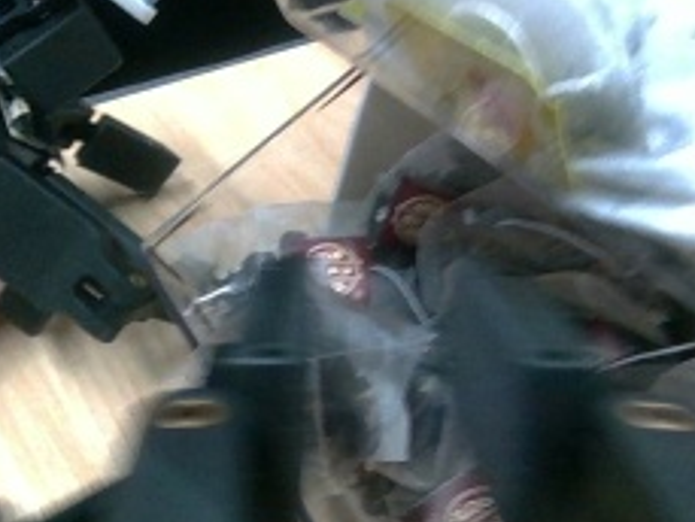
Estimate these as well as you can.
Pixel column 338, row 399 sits 13.1 cm from the camera.
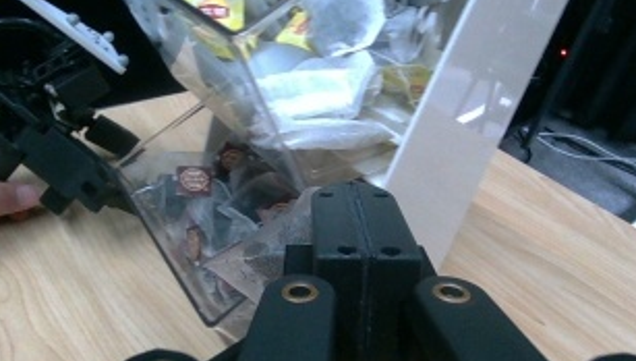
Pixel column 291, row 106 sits 18.2 cm from the camera.
